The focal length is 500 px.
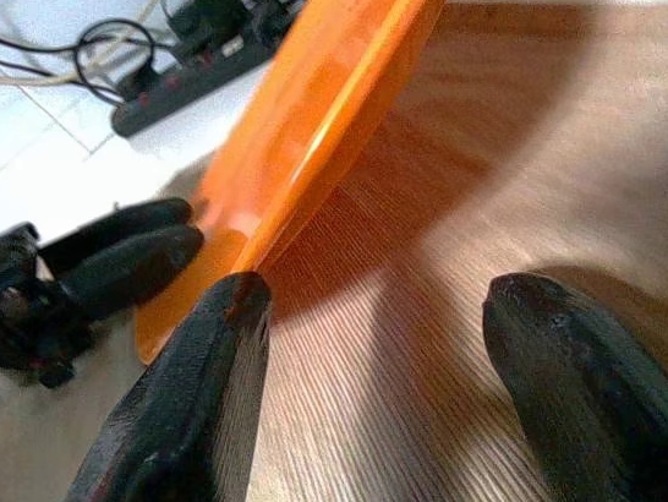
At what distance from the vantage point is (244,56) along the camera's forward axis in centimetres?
45.0

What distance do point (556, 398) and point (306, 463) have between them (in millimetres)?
65

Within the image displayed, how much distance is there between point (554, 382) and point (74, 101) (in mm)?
714

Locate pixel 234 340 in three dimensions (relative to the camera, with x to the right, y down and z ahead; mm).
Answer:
(-15, 13, 72)

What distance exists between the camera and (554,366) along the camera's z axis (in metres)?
0.074

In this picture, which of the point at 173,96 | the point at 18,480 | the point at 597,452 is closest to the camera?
the point at 597,452

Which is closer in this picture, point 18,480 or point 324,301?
point 324,301

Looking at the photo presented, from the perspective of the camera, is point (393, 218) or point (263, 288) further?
point (393, 218)

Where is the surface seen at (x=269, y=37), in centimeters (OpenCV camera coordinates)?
(-5.9, -19.4, 44.1)

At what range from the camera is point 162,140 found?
0.493 metres

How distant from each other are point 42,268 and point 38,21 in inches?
20.39

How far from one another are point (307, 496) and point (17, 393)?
0.206 m

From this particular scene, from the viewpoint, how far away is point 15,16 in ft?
1.922

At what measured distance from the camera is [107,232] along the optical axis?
10.05 inches

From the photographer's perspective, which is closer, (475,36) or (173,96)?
(475,36)

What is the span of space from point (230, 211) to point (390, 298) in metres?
0.126

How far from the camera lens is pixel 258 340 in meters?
0.087

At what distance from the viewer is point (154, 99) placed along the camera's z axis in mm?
525

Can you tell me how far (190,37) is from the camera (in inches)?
17.45

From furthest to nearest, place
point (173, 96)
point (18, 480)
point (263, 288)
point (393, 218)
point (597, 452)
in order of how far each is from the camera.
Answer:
point (173, 96)
point (18, 480)
point (393, 218)
point (263, 288)
point (597, 452)

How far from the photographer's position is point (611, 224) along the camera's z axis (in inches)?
4.57

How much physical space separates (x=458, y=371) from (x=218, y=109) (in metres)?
0.395

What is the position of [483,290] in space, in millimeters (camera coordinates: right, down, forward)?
(38, 10, 122)
